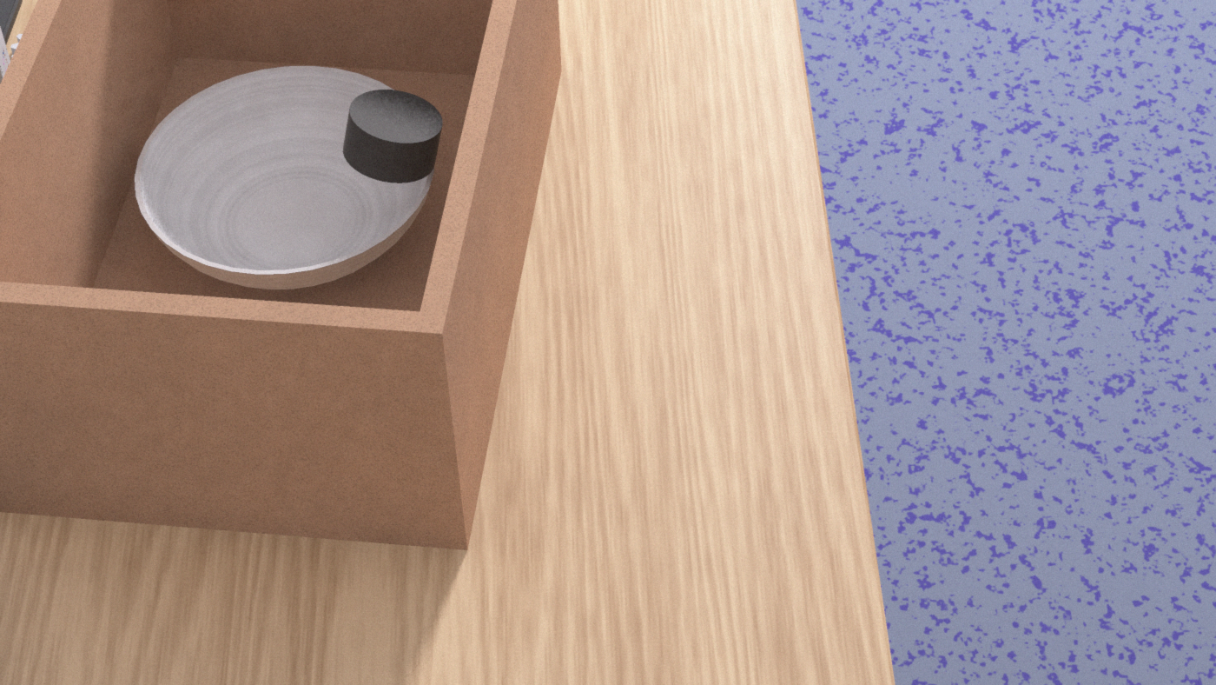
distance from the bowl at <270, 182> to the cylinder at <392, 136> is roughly 0.13 m
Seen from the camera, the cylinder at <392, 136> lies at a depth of 1.24 m.
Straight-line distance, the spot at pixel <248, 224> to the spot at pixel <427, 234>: 0.11 m.
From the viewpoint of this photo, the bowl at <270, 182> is 1.33 m away.
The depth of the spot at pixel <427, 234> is 1.31 m.
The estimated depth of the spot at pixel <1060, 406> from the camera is 2.11 m.
